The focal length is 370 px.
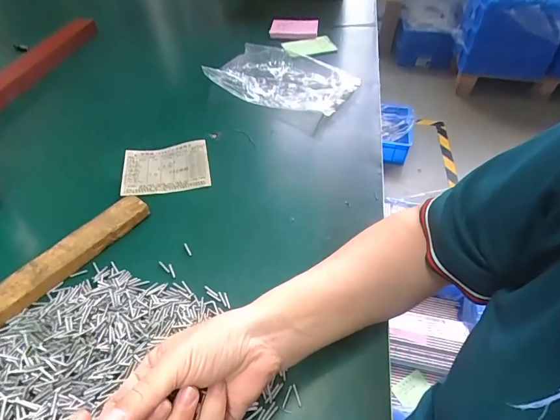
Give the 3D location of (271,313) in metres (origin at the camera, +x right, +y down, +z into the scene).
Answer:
(-0.006, 0.075, 0.267)

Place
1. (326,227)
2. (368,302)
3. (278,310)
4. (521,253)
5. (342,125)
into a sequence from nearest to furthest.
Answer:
(521,253)
(278,310)
(368,302)
(326,227)
(342,125)

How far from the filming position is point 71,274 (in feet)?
1.23

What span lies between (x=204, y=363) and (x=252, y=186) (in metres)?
0.26

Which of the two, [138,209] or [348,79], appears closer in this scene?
[138,209]

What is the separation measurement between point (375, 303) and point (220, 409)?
14.6 centimetres

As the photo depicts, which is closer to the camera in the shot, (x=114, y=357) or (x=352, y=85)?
(x=114, y=357)

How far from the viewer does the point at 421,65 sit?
7.113ft

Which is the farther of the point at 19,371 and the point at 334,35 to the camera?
the point at 334,35

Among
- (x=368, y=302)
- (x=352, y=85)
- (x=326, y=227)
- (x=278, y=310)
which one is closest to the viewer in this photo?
(x=278, y=310)

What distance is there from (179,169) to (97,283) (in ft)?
0.58

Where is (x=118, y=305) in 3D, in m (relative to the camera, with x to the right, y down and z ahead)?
(-0.151, 0.089, 0.342)

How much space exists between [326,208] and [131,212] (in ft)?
0.72

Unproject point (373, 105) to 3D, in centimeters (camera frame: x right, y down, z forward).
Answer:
(15.1, -17.1, 59.6)

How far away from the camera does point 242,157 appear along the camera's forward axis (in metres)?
0.49

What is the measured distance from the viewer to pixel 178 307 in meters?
0.34

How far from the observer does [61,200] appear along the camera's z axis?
74.4 centimetres

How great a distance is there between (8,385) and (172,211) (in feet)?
0.71

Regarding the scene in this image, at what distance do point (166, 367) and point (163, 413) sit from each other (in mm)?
26

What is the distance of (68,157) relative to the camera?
0.73m

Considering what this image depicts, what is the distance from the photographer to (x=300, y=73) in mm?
626

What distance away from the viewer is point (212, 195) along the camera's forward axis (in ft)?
1.48

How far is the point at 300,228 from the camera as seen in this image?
416 mm
